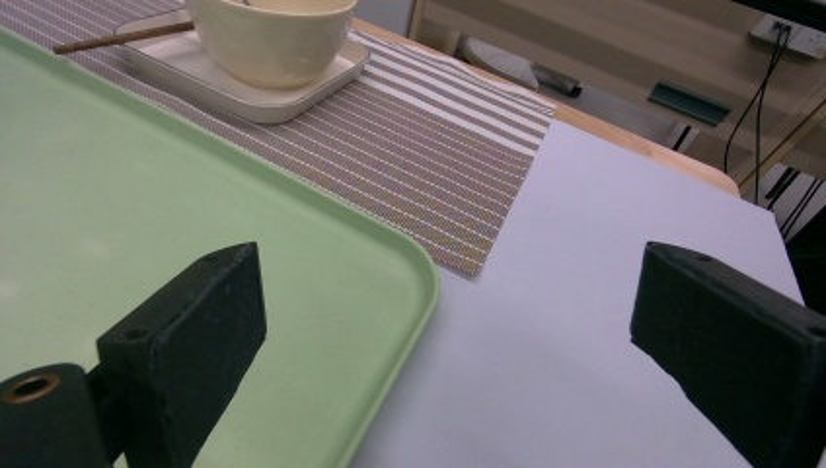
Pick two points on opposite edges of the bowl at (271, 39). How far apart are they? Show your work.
Physical size ≈ 9.4 cm
Opposite edges: (203, 43), (341, 43)
Size in pixels = 341 − 203 = 138 px
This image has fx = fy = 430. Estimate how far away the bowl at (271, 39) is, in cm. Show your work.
Depth = focal length × physical size / size in pixels = 430 × 9.4 / 138 = 29.3 cm
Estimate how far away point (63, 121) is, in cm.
24.2
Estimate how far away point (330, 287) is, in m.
0.204
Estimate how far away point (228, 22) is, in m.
0.261
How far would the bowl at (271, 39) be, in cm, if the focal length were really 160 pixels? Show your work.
Depth = focal length × physical size / size in pixels = 160 × 9.4 / 138 = 10.9 cm
